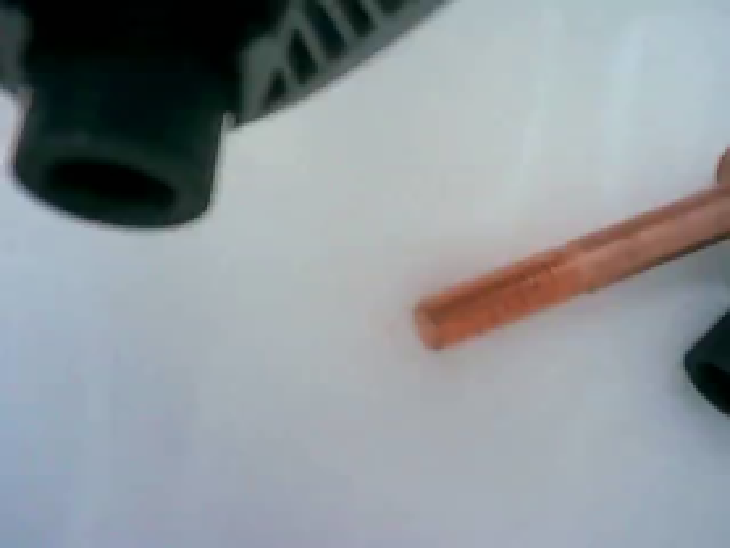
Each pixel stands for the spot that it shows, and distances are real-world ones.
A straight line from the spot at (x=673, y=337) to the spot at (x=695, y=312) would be 1.2 centimetres long.
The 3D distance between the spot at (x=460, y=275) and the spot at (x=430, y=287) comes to 1.2 centimetres.
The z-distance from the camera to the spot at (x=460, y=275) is 19.9 centimetres.
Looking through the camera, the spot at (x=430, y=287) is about 20.0 centimetres away.
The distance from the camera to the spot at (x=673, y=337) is 18.7 centimetres.
